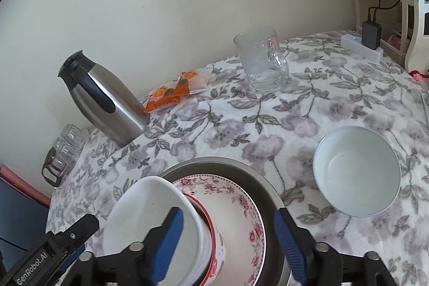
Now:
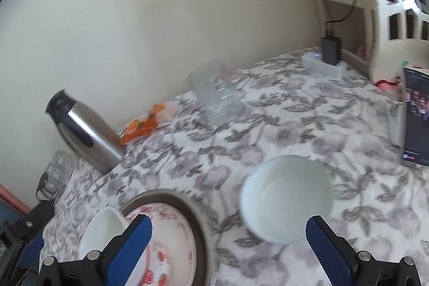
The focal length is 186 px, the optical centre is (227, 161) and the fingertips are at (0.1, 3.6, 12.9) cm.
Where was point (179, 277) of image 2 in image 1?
[238, 263]
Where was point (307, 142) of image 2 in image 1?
[359, 118]
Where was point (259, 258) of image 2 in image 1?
[325, 236]
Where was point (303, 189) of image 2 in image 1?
[367, 162]
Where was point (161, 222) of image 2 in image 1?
[209, 197]
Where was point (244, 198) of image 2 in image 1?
[316, 167]
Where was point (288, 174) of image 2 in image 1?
[354, 146]
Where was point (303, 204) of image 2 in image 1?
[371, 178]
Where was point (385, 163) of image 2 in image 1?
[427, 147]
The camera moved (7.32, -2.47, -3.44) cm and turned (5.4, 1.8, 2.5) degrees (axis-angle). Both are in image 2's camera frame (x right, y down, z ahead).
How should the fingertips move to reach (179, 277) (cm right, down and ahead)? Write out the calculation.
Match in image 1: (238, 263)
Lens distortion: too large to triangulate
Depth by eye: about 21.1 cm
Right of the camera: about -6.5 cm
Down from the camera: about 15.8 cm
From the fingertips = (right, down, depth) - fingertips = (-6.5, 15.8, 21.1) - (0.1, 3.6, 12.9) = (-6.6, 12.2, 8.2) cm
Is that point where the fingertips would close? no
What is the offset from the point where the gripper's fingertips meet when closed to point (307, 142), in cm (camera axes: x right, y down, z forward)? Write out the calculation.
Match in image 1: (359, 118)
Lens distortion: too large to triangulate
Depth by eye: about 29.2 cm
Right of the camera: about 13.6 cm
Down from the camera: about -3.3 cm
From the fingertips = (right, down, depth) - fingertips = (13.6, -3.3, 29.2) - (0.1, 3.6, 12.9) = (13.5, -6.9, 16.3) cm
Is that point where the fingertips would close? no
